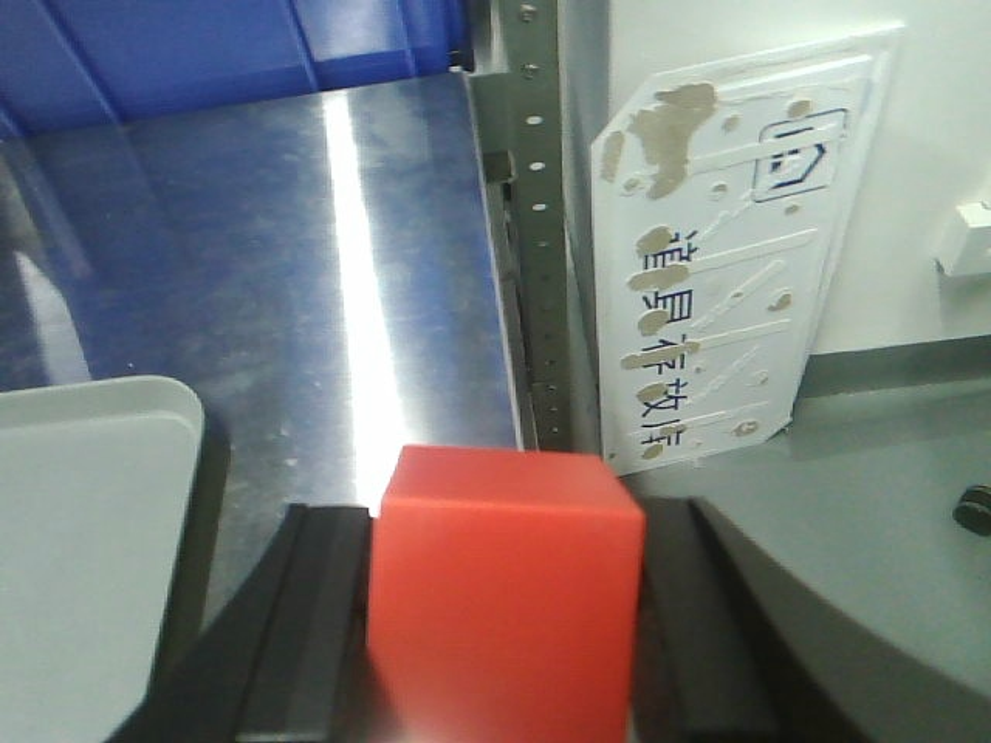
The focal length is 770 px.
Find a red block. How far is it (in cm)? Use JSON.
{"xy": [507, 553], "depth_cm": 9.0}
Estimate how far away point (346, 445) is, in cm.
32.9
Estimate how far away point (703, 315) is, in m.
0.98
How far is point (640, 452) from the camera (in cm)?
115.0
